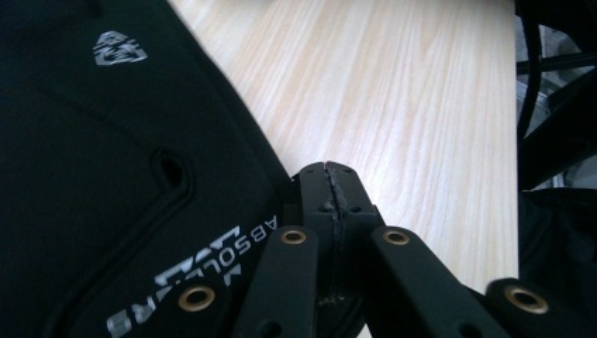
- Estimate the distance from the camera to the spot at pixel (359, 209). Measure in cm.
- 8.2 cm.
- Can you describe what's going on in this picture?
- A dark gripper with its fingers together points over a table with a light wood-grain surface. To the left lies a piece of black fabric with pale printed lettering and a small logo. Dark objects can be seen beyond the table's right edge.
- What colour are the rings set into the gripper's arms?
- Brass or gold
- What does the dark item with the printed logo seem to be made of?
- Fabric
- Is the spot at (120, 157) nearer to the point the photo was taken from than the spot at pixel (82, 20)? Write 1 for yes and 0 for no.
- 1
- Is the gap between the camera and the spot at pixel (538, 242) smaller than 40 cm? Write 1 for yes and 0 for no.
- 1
